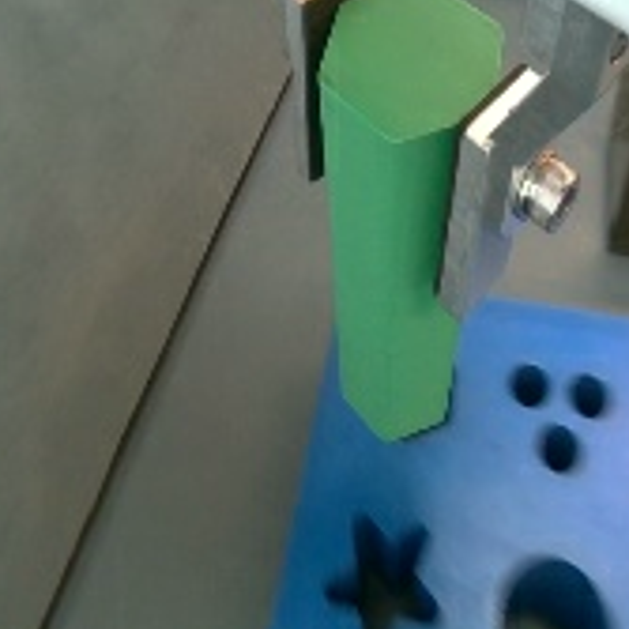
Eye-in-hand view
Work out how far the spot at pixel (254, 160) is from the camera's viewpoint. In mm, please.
~434 millimetres
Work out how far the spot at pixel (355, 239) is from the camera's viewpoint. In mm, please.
~149 millimetres
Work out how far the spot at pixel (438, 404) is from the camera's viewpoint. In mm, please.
~197 millimetres
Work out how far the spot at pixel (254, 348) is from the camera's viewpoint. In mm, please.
~353 millimetres
